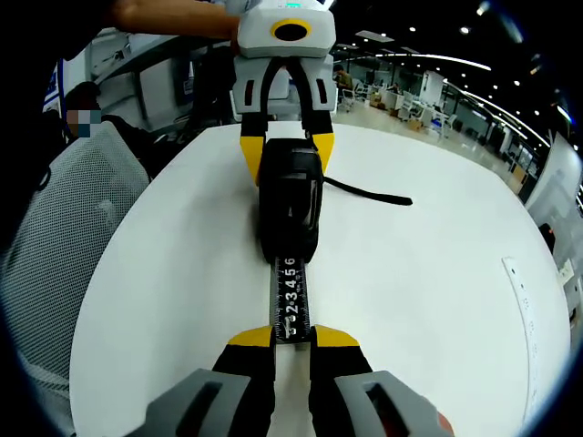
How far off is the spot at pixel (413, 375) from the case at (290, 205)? Approximately 0.164 m.
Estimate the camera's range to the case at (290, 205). The depth is 0.130 m.
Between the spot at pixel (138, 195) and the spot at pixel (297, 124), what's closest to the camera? The spot at pixel (138, 195) is closer.
